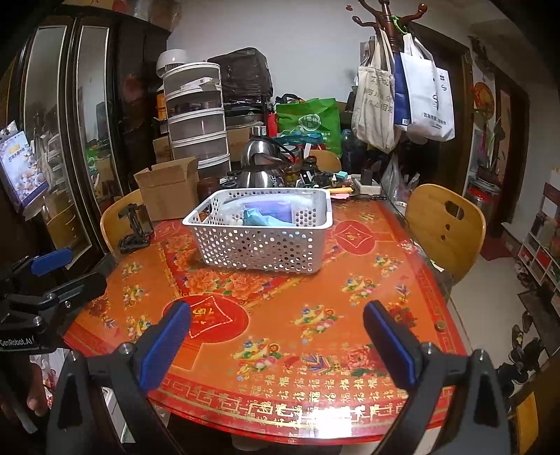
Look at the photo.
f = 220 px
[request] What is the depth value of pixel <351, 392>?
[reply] Close to 23.2 cm.
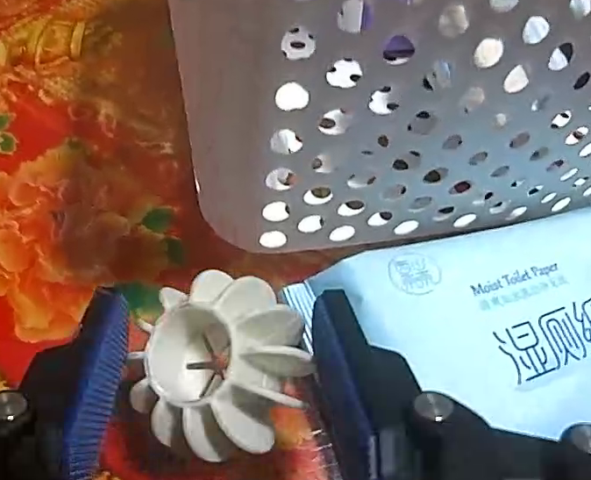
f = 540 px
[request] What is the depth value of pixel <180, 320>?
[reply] Close to 12.2 cm.
